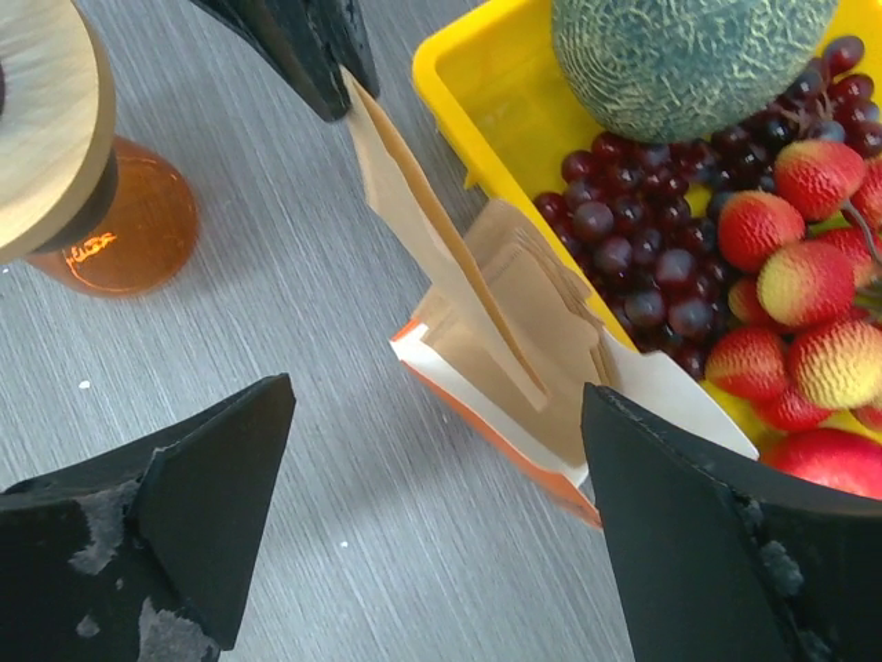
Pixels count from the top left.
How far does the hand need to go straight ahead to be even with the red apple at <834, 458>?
Approximately 4 cm.
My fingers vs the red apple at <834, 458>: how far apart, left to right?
Right 20 cm.
